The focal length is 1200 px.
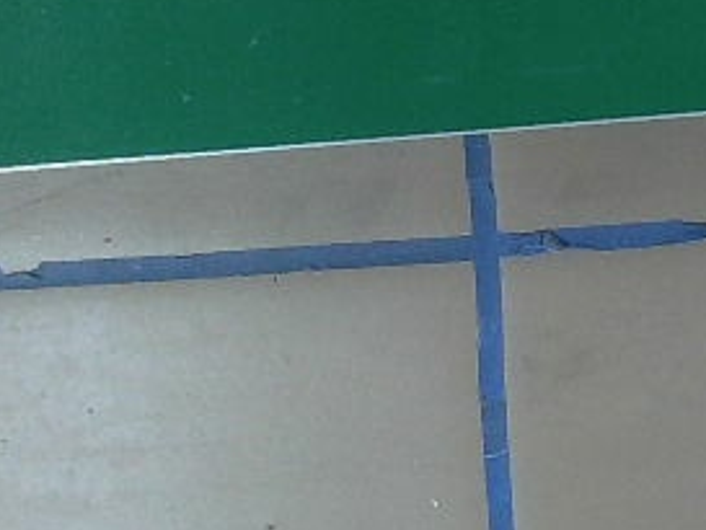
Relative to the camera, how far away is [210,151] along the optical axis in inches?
15.53

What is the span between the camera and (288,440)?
0.485 meters

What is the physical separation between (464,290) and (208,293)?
10.0 cm

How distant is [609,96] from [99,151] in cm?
16.6

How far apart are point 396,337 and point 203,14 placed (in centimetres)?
15.3

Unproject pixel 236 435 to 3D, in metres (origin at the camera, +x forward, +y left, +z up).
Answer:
(0.487, 0.046, -0.068)

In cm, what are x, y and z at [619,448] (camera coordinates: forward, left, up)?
(47.5, -10.6, -7.3)

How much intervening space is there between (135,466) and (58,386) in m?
0.044

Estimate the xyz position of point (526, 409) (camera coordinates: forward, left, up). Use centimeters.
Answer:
(47.5, -6.9, -5.8)

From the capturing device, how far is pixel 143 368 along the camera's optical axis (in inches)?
19.09

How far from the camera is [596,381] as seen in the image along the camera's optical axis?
471 mm

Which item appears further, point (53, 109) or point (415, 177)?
point (415, 177)

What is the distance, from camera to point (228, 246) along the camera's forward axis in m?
0.474

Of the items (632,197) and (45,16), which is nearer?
(45,16)

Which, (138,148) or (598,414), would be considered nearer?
(138,148)

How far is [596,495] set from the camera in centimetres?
47.9

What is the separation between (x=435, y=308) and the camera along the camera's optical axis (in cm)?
47.1

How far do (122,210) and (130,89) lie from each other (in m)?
0.089

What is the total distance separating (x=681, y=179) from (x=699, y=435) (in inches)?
4.05

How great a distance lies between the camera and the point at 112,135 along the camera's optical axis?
39.7 centimetres

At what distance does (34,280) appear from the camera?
0.482 metres
